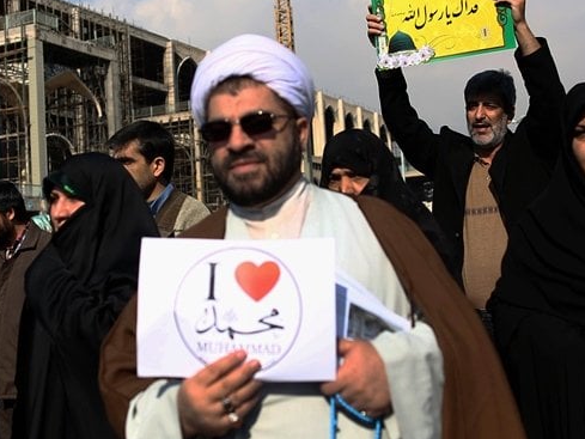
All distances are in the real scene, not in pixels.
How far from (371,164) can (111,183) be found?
1.44m

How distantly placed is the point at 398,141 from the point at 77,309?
2563 mm

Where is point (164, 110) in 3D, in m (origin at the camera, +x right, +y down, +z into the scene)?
(-6.56, -5.58, 49.89)

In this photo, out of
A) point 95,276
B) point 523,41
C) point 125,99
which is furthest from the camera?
point 125,99

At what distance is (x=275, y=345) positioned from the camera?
1.99 metres

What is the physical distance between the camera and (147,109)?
52035 millimetres

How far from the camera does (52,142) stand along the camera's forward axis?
4124 cm

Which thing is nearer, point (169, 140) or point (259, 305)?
point (259, 305)

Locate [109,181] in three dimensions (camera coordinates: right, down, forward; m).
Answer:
(-0.76, -0.16, 4.06)

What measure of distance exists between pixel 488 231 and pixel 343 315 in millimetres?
2988

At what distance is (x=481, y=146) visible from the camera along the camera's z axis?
5130mm

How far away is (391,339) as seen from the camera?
2065mm

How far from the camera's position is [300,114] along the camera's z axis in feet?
7.80

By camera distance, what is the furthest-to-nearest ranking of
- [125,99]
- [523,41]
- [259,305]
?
[125,99], [523,41], [259,305]

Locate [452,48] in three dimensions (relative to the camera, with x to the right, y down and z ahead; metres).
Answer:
(0.82, -0.88, 5.12)

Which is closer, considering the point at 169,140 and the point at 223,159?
the point at 223,159

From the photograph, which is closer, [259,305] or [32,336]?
[259,305]

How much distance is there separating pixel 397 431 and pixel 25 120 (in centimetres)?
3541

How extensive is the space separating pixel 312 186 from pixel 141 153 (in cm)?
290

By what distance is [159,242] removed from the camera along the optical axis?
2057mm

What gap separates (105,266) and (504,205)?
2.00m

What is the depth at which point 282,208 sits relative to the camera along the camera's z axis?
2.35 metres

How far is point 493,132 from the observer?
16.7ft
